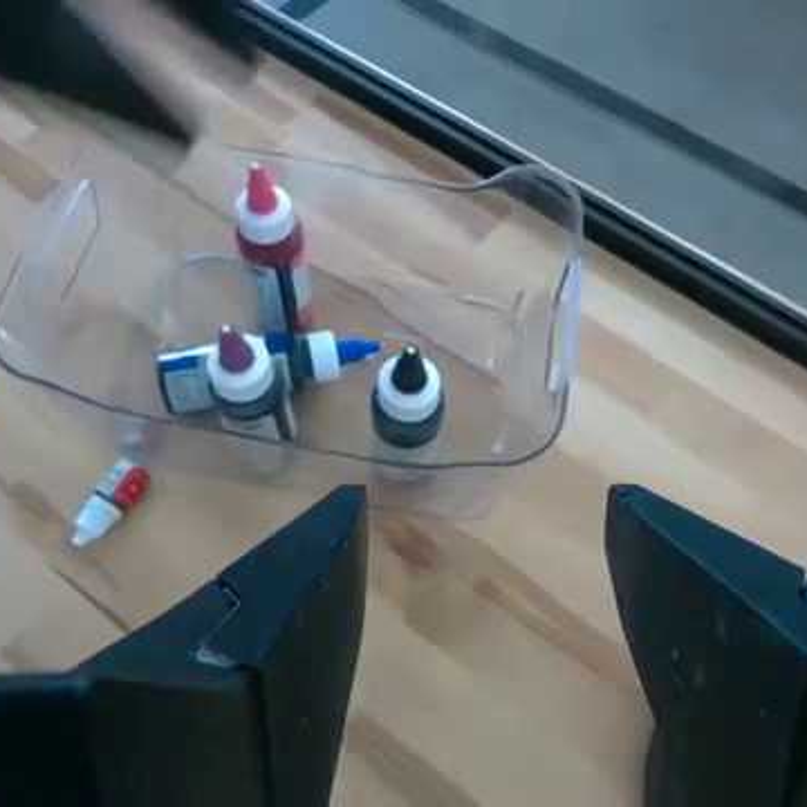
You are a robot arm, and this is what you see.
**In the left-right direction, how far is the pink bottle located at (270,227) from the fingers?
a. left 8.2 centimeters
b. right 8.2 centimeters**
a.

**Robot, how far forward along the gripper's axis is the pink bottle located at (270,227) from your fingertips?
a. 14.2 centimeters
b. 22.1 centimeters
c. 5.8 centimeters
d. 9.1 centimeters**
b.

